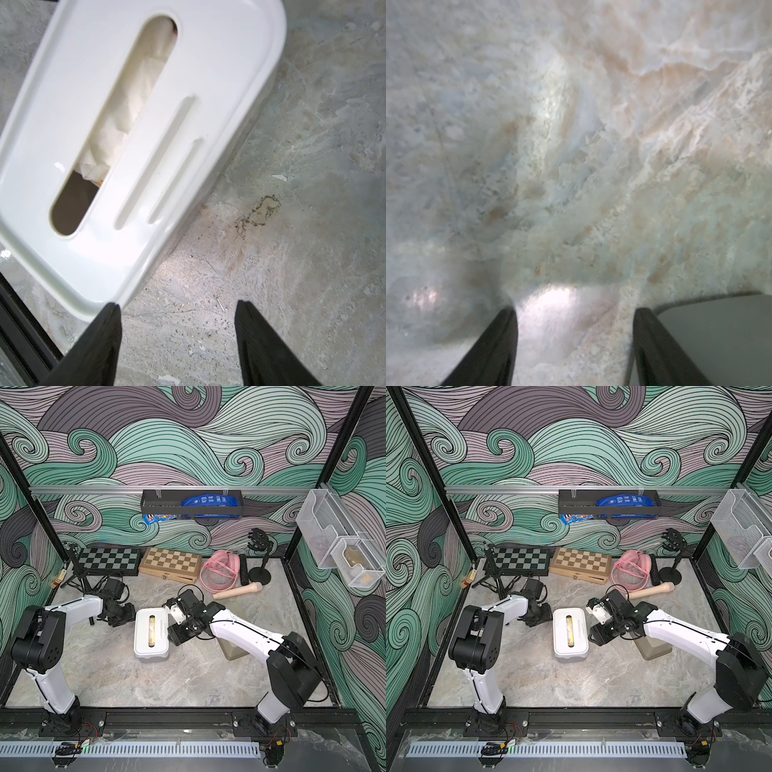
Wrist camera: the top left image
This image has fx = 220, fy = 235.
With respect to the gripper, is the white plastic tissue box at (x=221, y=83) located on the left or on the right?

The white plastic tissue box at (x=221, y=83)? right.

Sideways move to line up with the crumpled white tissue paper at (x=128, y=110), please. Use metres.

0.027 m to the left, roughly.

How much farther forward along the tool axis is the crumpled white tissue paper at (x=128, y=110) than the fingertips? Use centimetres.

The crumpled white tissue paper at (x=128, y=110) is 6.6 cm ahead.

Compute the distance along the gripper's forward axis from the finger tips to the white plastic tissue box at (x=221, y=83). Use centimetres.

4.9 cm.

